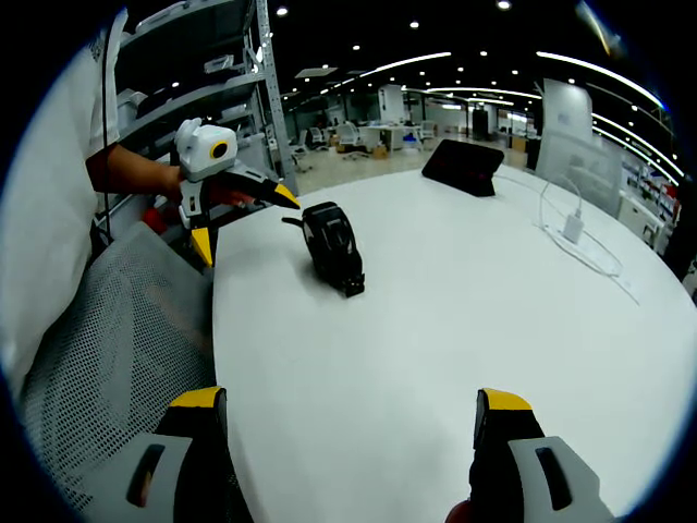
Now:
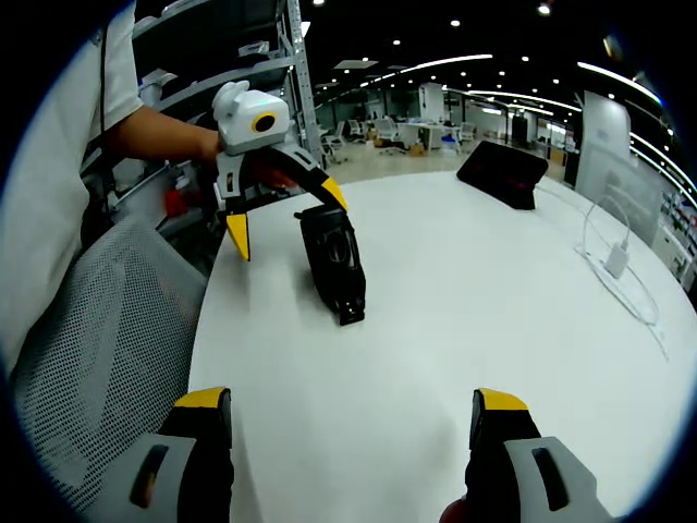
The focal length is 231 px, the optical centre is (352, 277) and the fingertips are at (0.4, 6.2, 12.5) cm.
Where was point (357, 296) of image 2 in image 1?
[356, 273]
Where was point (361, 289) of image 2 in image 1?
[358, 267]
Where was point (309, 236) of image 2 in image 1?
[314, 228]
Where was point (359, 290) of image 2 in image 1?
[358, 268]
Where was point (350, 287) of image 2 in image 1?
[349, 266]
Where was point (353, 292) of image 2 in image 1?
[353, 270]
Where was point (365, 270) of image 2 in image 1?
[360, 252]
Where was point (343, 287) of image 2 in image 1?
[345, 266]
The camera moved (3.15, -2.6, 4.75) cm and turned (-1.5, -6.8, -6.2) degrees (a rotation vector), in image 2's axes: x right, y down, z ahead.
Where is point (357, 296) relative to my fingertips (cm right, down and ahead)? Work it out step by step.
Match in image 1: (356, 273)
Lens distortion: small
Without the rotation = (356, 273) rotated by (1.5, 6.8, 6.2) degrees = (384, 269)
Disparity in x = 384 − 357 = 27 px
Pixels from centre = 384 − 352 = 32 px
Depth = (focal length × move right − pixels from centre × move ahead) / disparity = (231 × 3.15 − 32 × 4.75) / 27 = (727.65 − 152) / 27 = 575.65 / 27 = 21.3 cm
Right of the camera = (x − centre x) × depth / focal length = (357 − 352) × 21.3 / 231 = 0.5 cm
Down from the camera = (y − centre y) × depth / focal length = (296 − 277) × 21.3 / 231 = 1.8 cm
Offset = (right, down, depth) − fingertips = (0.5, 1.8, 21.3) − (0.4, 6.2, 12.5) = (0.1, -4.4, 8.8) cm
Would the fingertips close on that exact spot? no
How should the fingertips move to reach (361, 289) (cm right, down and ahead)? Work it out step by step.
Match in image 1: (358, 267)
Lens distortion: small
Without the rotation = (358, 267) rotated by (1.5, 6.8, 6.2) degrees = (387, 263)
Disparity in x = 387 − 361 = 26 px
Pixels from centre = 387 − 352 = 35 px
Depth = (focal length × move right − pixels from centre × move ahead) / disparity = (231 × 3.15 − 35 × 4.75) / 26 = (727.65 − 166.25) / 26 = 561.4 / 26 = 21.6 cm
Right of the camera = (x − centre x) × depth / focal length = (361 − 352) × 21.6 / 231 = 0.8 cm
Down from the camera = (y − centre y) × depth / focal length = (289 − 277) × 21.6 / 231 = 1.1 cm
Offset = (right, down, depth) − fingertips = (0.8, 1.1, 21.6) − (0.4, 6.2, 12.5) = (0.4, -5.1, 9.1) cm
Would the fingertips close on that exact spot? no
